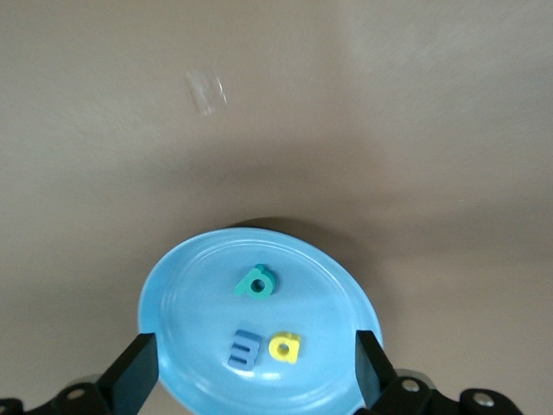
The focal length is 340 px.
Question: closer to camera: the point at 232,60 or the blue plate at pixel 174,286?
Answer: point at 232,60

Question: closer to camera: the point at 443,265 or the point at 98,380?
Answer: point at 98,380

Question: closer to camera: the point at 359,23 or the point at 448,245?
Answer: point at 359,23

